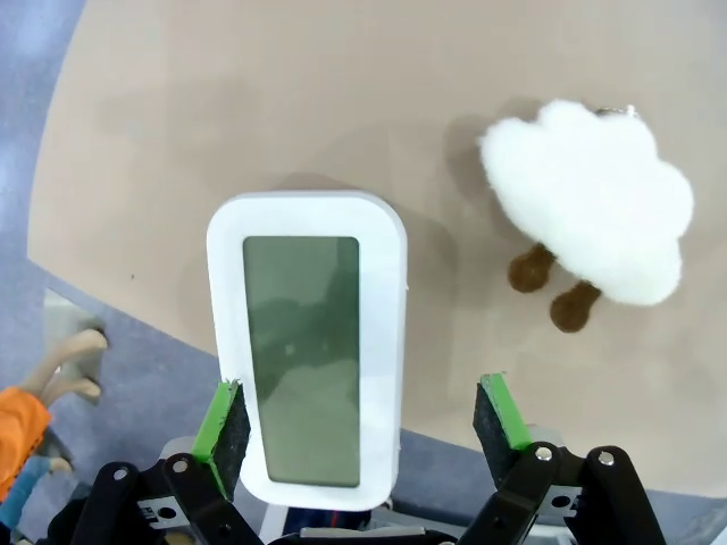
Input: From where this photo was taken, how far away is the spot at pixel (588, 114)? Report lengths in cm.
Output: The camera is 13.1 cm from the spot at pixel (588, 114).
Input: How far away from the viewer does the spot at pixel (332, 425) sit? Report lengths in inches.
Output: 5.9 in from the camera.
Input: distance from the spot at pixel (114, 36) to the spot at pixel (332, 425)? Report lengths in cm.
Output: Roughly 21.2 cm in a straight line.
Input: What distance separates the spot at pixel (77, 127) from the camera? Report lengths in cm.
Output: I'd estimate 16.8 cm.
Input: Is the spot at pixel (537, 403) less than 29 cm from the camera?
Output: Yes
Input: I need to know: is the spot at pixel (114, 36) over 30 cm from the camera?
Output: No
